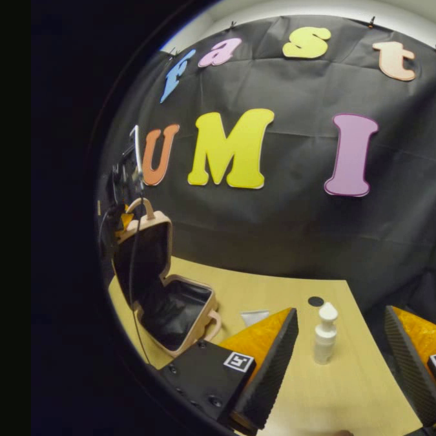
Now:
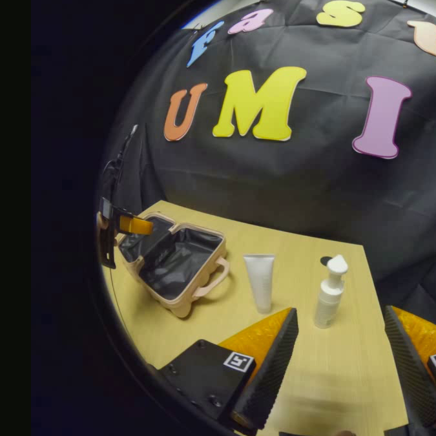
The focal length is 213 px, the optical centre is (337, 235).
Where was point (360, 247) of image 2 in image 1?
[344, 281]
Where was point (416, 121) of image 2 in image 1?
[384, 154]
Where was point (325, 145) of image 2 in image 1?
[298, 190]
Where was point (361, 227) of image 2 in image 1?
[341, 262]
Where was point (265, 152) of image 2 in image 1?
[240, 200]
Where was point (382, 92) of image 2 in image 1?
[349, 130]
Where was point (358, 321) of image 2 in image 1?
[355, 354]
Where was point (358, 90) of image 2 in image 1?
[325, 129]
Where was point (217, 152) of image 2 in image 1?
[194, 201]
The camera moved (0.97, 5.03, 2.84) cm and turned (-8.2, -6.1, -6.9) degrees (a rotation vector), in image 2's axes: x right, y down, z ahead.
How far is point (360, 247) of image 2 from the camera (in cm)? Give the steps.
Match in image 1: (344, 281)
Lens distortion: too large to triangulate
Estimated depth ≈ 85.6 cm
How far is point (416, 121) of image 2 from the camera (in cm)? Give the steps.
Match in image 1: (384, 154)
Lens distortion: too large to triangulate
Estimated depth ≈ 63.3 cm
